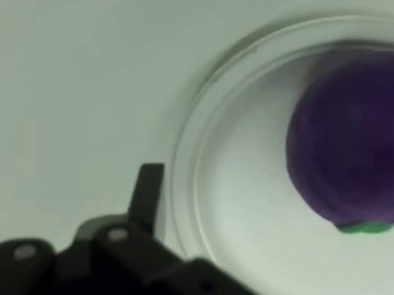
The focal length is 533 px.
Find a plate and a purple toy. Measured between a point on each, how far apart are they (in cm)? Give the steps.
Plate: at (243, 208), depth ≈ 28.7 cm
Purple toy: at (381, 137), depth ≈ 20.3 cm
Offset across the image ≈ 6.2 cm
Depth offset = 28.7 - 20.3 = 8.4 cm
Total distance = √(offset across the image² + depth offset²) = √(6.2² + 8.4²) = 10.4 cm
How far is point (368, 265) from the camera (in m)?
0.278
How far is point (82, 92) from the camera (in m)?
0.294
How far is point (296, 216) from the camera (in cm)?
28.1
